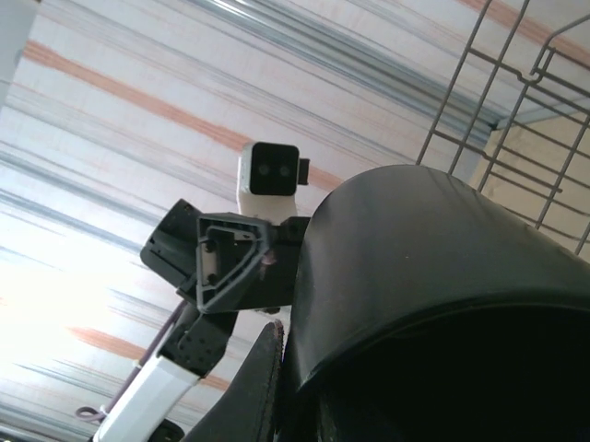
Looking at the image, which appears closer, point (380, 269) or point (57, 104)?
point (380, 269)

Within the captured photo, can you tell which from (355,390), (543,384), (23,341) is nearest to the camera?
(355,390)

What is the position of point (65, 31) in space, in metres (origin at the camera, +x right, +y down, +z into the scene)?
(-0.453, -0.373, 0.718)

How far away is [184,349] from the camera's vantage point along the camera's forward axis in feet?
1.172

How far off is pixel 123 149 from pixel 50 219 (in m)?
0.217

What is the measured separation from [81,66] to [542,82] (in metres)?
0.840

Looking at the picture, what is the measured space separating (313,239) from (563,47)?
1.811 ft

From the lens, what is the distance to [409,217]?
0.086m

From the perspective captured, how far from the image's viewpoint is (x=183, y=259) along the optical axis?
329 mm

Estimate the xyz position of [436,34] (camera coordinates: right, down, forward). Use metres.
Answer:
(0.228, -0.293, 0.573)

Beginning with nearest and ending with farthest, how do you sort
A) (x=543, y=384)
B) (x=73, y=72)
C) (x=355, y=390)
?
(x=355, y=390)
(x=543, y=384)
(x=73, y=72)

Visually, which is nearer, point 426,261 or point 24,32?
point 426,261

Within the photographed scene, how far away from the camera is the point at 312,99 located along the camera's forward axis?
768 mm

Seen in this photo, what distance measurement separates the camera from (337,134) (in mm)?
781

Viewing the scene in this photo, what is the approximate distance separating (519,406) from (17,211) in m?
0.913

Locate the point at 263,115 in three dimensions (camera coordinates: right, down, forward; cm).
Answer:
(-6.3, -21.8, 76.7)

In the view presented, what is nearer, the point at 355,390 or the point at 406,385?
the point at 355,390

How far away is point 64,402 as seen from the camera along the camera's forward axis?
2.662ft

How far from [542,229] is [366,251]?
0.539m

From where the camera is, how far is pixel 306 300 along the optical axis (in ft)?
0.276

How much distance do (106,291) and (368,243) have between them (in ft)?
2.754

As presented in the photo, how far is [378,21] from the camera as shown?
60.9cm

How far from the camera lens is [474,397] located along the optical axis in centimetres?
11.6
